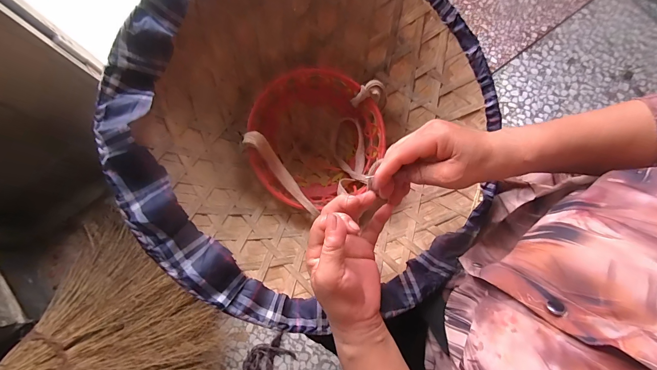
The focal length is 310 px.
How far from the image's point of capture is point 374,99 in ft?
1.35

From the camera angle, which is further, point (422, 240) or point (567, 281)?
point (422, 240)

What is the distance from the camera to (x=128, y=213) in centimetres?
28.9

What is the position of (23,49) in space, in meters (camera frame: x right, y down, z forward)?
(-0.636, -0.282, 0.653)

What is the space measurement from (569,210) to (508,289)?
81 millimetres

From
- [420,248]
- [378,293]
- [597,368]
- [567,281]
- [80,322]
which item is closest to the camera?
[597,368]

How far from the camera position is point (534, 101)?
0.86 metres

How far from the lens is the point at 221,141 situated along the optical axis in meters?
0.39

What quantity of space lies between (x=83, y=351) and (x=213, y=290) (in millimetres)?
507

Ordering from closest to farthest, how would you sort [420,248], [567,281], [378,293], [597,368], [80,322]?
[597,368], [567,281], [378,293], [420,248], [80,322]

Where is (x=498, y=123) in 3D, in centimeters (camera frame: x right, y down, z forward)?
(21.0, -7.6, 38.6)

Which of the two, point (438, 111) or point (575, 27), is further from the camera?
point (575, 27)

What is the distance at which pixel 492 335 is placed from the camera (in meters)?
0.24

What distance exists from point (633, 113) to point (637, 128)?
0.71 inches

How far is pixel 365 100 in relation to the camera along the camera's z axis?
420 millimetres

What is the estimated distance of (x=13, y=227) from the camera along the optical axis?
733mm

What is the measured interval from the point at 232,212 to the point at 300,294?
126mm

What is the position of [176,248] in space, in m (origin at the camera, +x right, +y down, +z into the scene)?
(-0.146, 0.060, 0.300)

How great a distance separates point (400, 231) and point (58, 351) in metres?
0.66

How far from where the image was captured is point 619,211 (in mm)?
224

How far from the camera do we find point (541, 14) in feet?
3.00

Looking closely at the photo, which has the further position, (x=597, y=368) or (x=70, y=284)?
(x=70, y=284)

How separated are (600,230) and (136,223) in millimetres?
374
